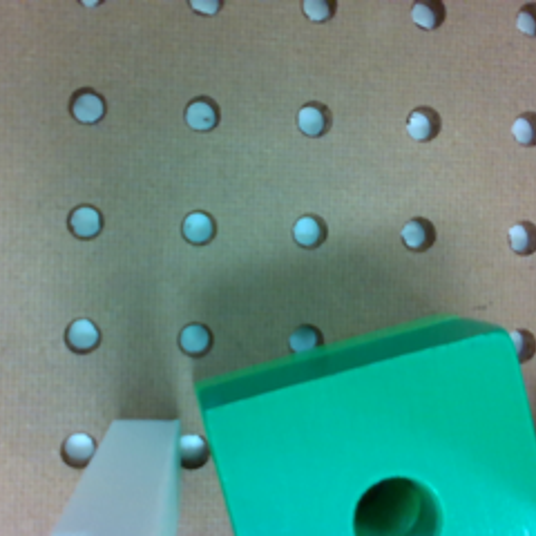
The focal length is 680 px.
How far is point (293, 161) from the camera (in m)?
0.156
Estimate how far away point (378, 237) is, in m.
0.158
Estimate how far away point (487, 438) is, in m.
0.130
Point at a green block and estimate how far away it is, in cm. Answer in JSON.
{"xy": [380, 445], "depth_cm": 12.8}
